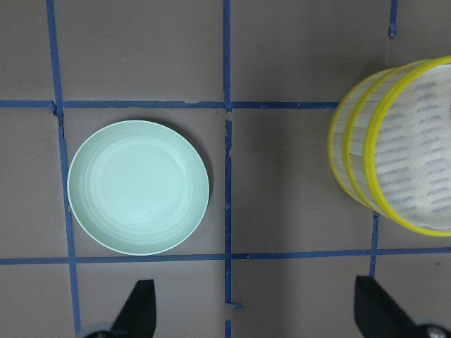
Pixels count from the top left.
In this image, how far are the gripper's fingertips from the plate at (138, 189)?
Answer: It measures 365 mm.
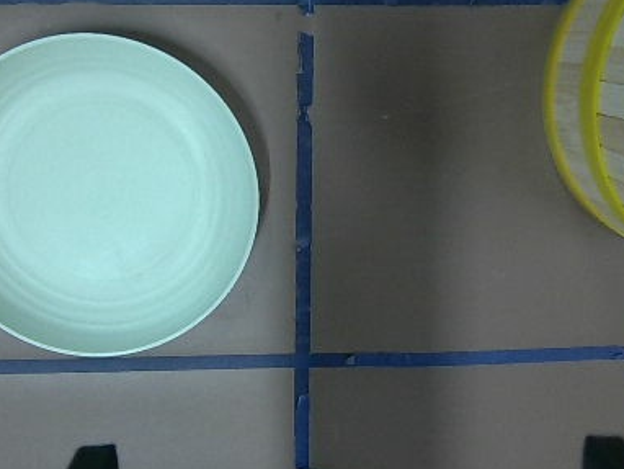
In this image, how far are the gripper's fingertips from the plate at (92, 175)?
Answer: It measures 354 mm.
